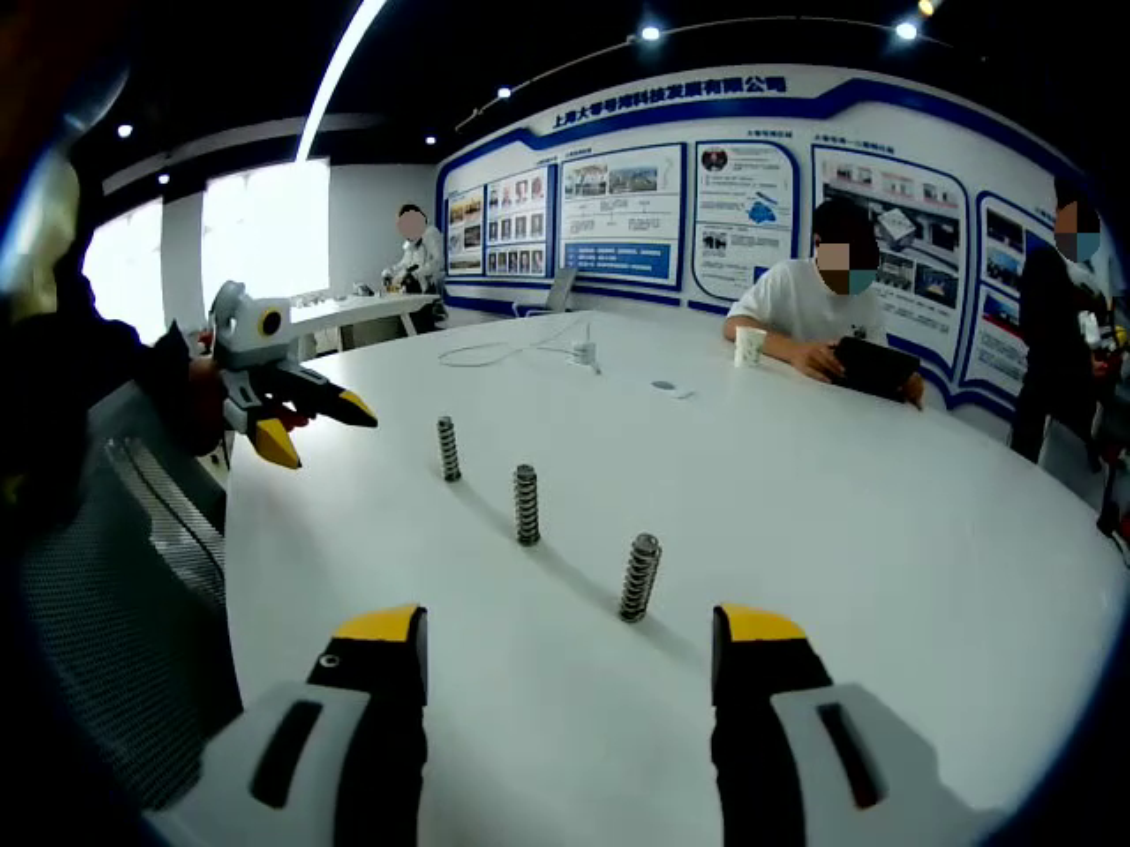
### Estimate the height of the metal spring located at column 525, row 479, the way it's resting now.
2.2in

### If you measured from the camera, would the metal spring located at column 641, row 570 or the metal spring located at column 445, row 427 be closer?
the metal spring located at column 641, row 570

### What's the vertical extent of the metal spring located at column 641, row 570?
2.3in

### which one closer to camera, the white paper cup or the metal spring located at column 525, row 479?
the metal spring

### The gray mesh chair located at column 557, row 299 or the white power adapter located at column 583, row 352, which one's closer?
the white power adapter

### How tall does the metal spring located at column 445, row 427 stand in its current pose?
2.0in

